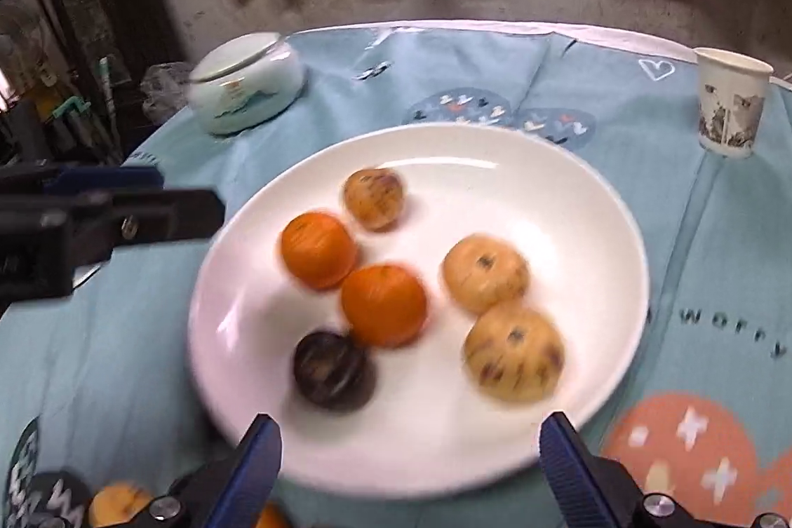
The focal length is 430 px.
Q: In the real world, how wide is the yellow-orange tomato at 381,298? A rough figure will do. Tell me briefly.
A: 4 cm wide.
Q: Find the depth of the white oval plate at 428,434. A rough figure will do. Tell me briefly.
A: 19 cm or so.
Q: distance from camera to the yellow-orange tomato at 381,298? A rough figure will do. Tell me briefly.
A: Estimated at 20 cm.
